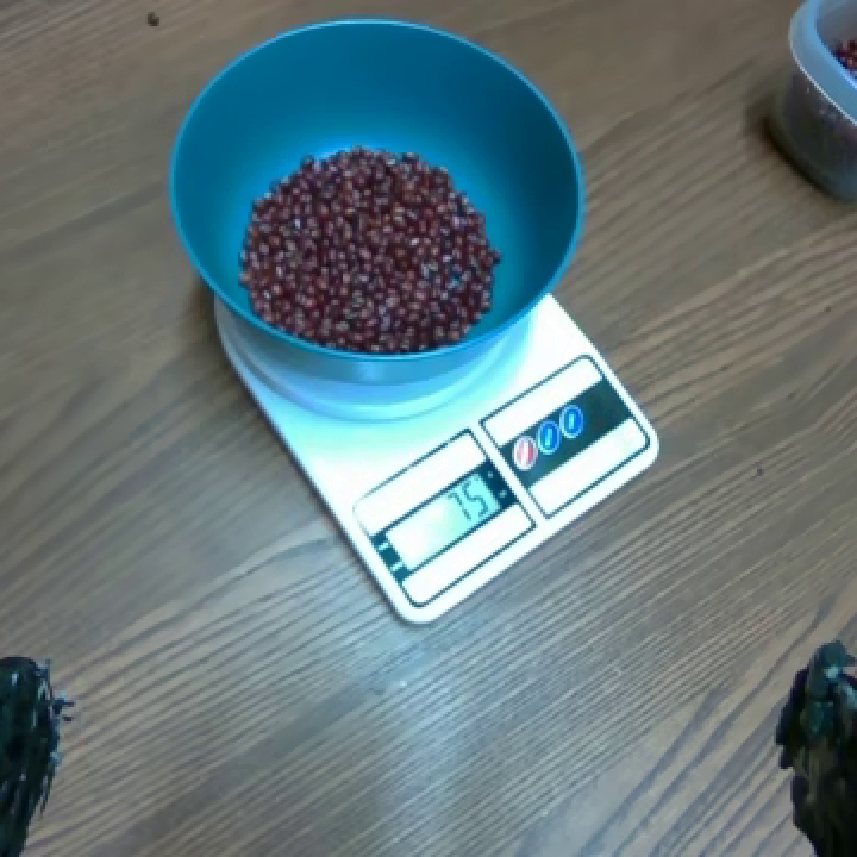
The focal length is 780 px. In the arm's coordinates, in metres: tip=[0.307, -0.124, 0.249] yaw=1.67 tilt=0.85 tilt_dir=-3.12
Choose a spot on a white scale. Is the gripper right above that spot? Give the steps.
White scale: pixel (458, 463)
Going straight down, the gripper lands at: (372, 739)
Error right in the image: about 0.034 m
Error up in the image: about 0.119 m
Image right, in the arm's axes = (cos(yaw), sin(yaw)) = (cos(1.67), sin(1.67)) = (-0.099, 0.995)
Image up, in the arm's axes = (-sin(yaw), cos(yaw)) = (-0.995, -0.099)
Move = error right * image right + error up * image up = 0.034 * (-0.099, 0.995) + 0.119 * (-0.995, -0.099) = (-0.122, 0.022) m
Target = tip + move = (0.307, -0.124) + (-0.122, 0.022) = (0.185, -0.102) m
Length of the move = sqrt((-0.122)^2 + 0.022^2) = 0.124 m
Lined up (within 0.02 m)? 0.124 >= 0.02, so no
